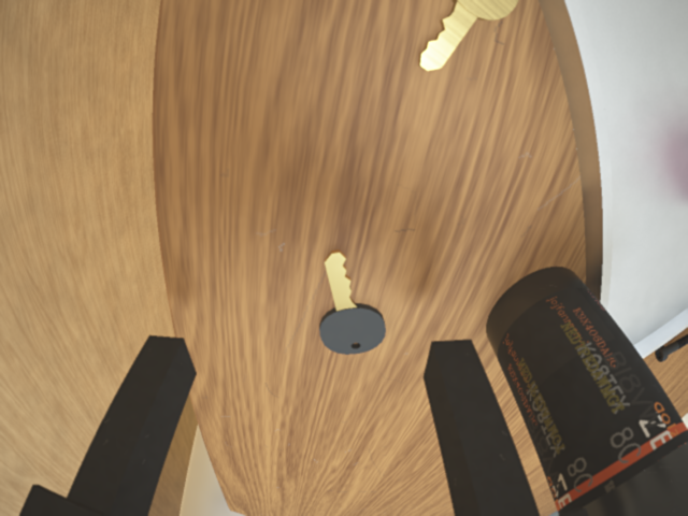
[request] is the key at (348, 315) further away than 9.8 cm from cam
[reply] Yes.
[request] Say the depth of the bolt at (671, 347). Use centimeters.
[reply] 17.0 cm.
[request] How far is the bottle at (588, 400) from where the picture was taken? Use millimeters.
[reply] 79 mm.
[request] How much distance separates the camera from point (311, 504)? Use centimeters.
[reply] 27.9 cm.
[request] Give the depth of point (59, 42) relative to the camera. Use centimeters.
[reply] 24.0 cm.
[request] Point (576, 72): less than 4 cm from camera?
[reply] No.
